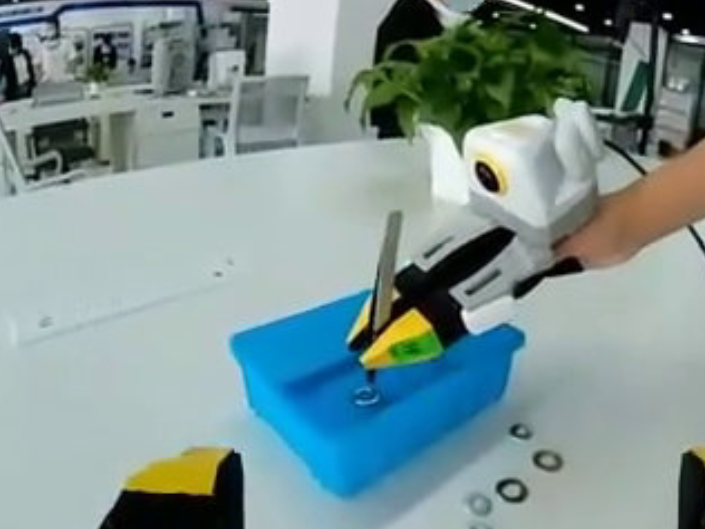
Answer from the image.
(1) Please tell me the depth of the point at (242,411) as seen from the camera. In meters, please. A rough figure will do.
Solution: 0.31 m
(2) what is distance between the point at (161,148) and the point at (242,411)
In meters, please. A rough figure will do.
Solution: 2.45 m
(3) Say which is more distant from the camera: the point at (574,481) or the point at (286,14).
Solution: the point at (286,14)
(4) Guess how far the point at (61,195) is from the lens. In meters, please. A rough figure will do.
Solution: 0.78 m
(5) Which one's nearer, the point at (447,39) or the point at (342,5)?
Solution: the point at (447,39)
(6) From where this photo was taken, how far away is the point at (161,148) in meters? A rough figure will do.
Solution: 2.42 m
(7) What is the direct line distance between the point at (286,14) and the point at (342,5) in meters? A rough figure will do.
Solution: 0.66 m
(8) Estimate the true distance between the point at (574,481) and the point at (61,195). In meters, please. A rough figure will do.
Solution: 0.92 m
